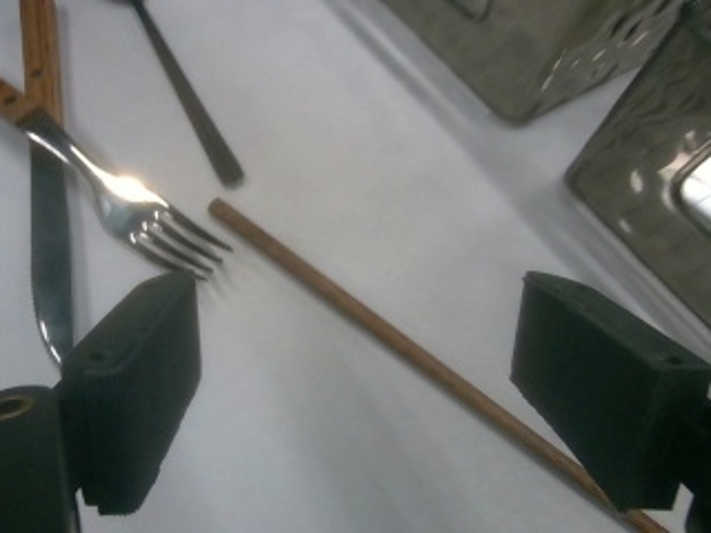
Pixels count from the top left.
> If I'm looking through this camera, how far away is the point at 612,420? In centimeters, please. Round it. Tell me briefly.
Relative to the camera, the point at 612,420 sits at a depth of 8 centimeters.
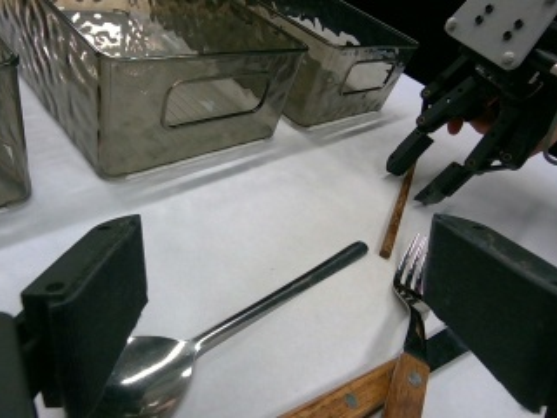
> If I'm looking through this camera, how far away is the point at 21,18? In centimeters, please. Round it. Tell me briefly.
Relative to the camera, the point at 21,18 sits at a depth of 23 centimeters.
